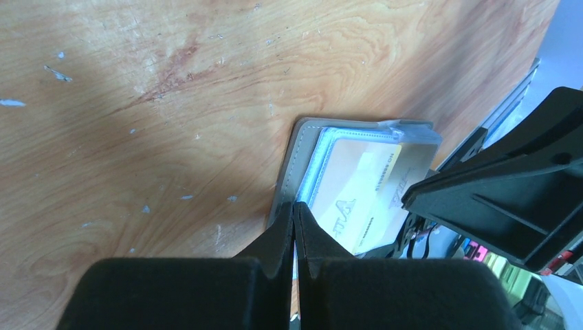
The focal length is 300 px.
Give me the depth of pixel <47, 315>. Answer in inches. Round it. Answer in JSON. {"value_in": 4}
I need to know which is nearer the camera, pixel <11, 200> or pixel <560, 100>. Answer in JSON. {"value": "pixel <11, 200>"}
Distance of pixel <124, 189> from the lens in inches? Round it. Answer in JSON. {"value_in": 4}
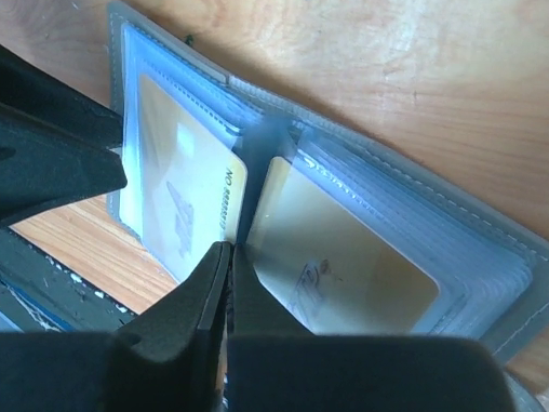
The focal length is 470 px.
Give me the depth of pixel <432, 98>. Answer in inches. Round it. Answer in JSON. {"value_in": 4}
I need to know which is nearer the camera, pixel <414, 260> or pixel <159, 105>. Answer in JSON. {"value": "pixel <414, 260>"}
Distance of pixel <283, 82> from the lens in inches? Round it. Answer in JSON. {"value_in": 5}
